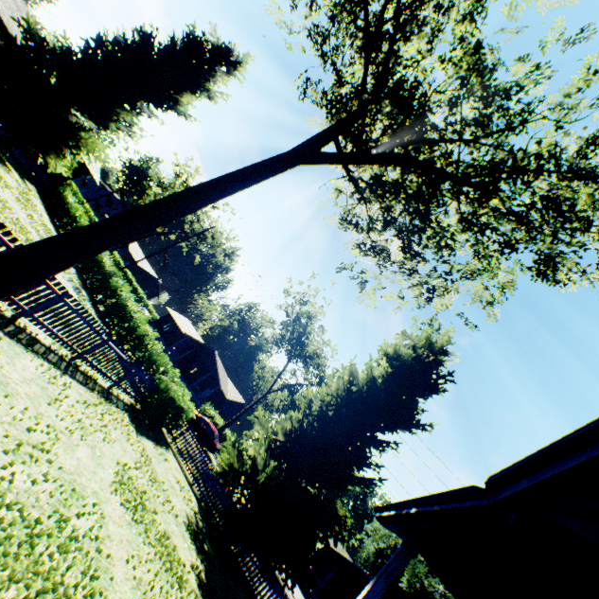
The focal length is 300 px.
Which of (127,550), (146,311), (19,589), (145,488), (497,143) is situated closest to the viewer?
(19,589)

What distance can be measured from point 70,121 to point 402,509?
2855 centimetres

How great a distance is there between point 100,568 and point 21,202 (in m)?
19.7

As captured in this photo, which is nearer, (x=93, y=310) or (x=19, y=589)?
(x=19, y=589)

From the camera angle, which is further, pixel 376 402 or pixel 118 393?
pixel 376 402

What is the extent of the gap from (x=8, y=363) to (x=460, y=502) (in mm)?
8550

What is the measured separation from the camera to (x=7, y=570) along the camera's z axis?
12.2 feet

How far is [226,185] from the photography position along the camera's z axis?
24.4 ft

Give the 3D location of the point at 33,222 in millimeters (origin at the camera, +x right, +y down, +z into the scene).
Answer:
(-14913, -4284, 17033)

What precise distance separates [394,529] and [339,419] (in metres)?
9.19

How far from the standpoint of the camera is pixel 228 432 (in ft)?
131

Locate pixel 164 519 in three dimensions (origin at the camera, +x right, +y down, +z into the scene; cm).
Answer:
(-414, 676, 924)

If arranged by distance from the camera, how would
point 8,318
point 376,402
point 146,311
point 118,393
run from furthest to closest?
point 146,311 > point 376,402 > point 118,393 > point 8,318

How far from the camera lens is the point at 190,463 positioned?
15845mm

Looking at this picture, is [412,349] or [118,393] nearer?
[118,393]

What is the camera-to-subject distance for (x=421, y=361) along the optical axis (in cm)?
1683

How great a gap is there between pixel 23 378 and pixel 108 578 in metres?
4.39

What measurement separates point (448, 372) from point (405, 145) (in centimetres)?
1280

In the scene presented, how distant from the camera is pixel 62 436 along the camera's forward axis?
22.1 ft

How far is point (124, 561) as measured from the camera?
20.0ft

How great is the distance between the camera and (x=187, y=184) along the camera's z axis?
50044 mm

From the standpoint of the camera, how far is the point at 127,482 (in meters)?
8.24

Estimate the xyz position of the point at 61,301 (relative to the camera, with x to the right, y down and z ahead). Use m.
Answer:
(-6.64, 0.06, 8.48)
